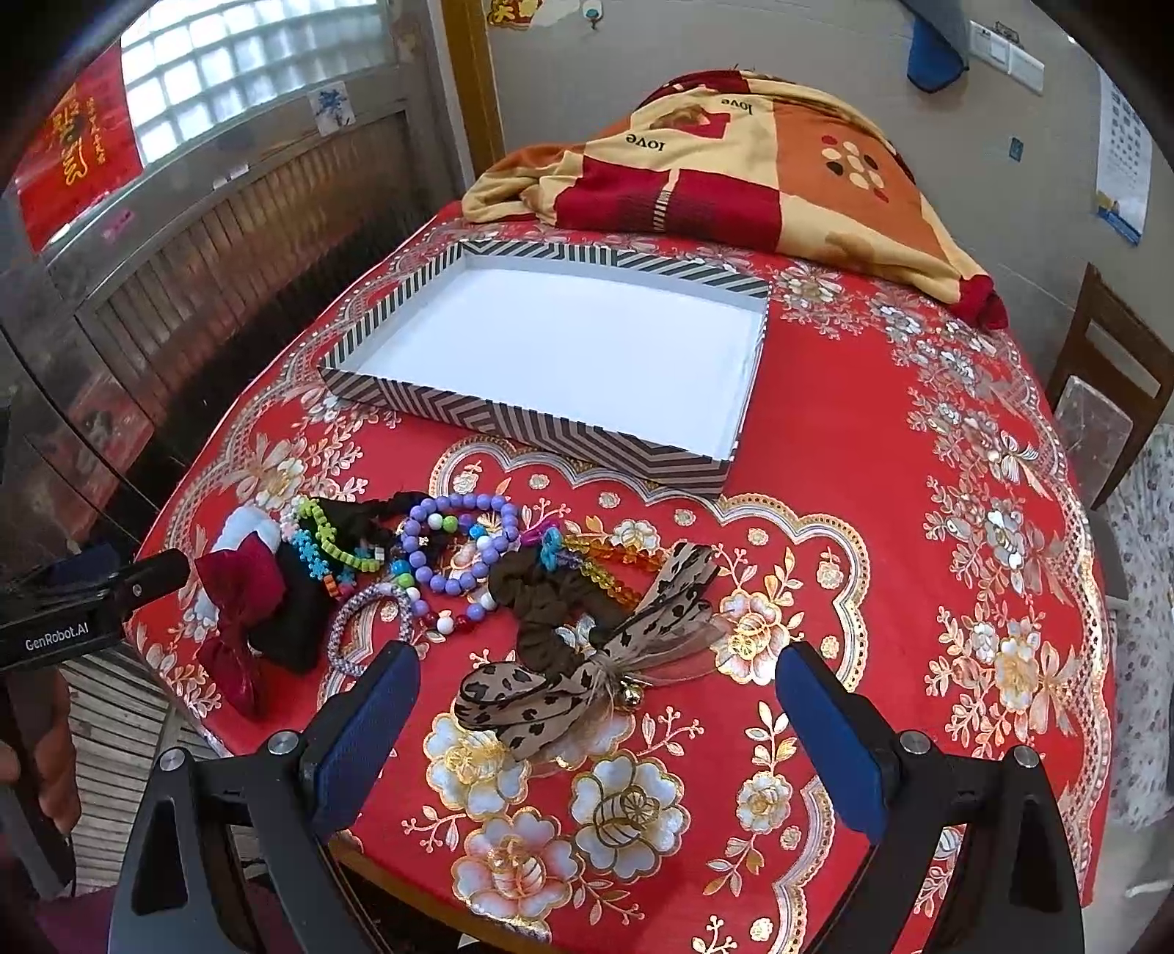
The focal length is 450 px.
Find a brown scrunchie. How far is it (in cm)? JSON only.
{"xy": [544, 597], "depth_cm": 21.7}
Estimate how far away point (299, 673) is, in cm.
21.2
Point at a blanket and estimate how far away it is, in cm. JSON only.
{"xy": [752, 160], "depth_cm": 42.5}
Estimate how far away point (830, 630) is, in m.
0.215
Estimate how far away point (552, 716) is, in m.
0.180
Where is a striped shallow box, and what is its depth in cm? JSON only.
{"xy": [690, 472], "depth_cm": 24.6}
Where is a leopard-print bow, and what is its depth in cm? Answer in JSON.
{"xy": [532, 710], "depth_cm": 17.6}
